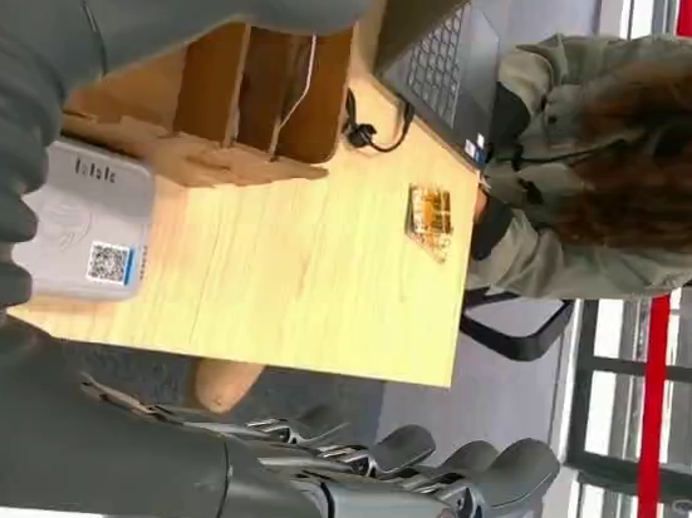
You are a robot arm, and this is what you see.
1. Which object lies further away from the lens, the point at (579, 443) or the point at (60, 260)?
The point at (579, 443).
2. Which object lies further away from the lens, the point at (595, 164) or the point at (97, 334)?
The point at (595, 164).
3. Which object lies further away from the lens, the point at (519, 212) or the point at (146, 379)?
The point at (146, 379).
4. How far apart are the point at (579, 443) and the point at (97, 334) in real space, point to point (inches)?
135.7 inches.
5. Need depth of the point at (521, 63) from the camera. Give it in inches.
35.3 inches.
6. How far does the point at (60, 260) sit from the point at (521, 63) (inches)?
32.0 inches.
